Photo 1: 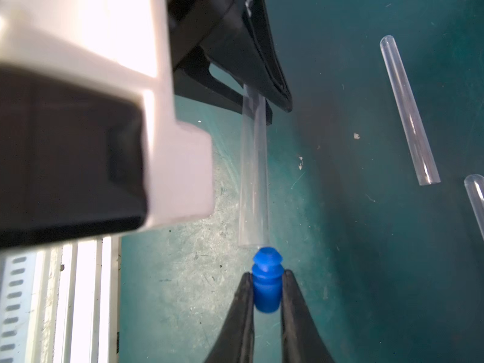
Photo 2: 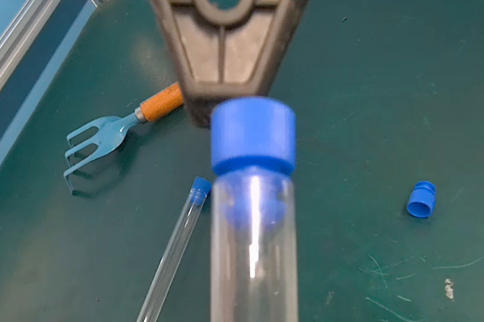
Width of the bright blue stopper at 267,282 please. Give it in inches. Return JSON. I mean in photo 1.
{"result_in": 0.5}
